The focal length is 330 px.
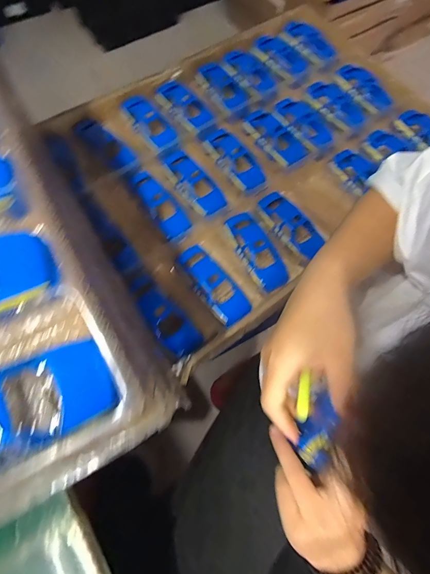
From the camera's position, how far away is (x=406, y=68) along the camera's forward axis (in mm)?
1522

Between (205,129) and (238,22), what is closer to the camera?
(205,129)

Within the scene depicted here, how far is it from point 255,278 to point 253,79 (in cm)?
41.0

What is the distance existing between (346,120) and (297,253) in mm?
290

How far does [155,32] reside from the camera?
5.585 feet

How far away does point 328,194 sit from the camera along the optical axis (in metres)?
0.557

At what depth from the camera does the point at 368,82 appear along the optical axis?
62.5 cm

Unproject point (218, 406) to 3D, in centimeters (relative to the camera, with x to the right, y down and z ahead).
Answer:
(0.9, 35.7, 98.5)

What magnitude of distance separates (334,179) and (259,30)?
1.323 feet

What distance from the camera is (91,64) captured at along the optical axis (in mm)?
1666

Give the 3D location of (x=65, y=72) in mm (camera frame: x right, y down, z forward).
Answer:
(-748, -1075, 1642)

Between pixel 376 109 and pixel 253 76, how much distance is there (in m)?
0.237

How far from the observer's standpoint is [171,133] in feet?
1.833

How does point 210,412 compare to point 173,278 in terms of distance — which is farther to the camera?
point 210,412

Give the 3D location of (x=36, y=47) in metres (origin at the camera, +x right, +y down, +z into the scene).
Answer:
(-0.843, -1.134, 1.548)

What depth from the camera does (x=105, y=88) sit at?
1.731 metres

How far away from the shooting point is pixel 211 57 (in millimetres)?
619

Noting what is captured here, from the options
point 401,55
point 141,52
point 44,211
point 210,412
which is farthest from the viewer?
point 141,52

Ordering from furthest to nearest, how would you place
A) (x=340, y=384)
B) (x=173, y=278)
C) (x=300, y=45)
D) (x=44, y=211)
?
(x=300, y=45)
(x=173, y=278)
(x=340, y=384)
(x=44, y=211)

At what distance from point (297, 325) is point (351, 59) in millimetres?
1785

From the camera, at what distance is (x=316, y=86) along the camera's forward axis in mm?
619

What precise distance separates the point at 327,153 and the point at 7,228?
512mm

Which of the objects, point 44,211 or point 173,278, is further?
point 173,278
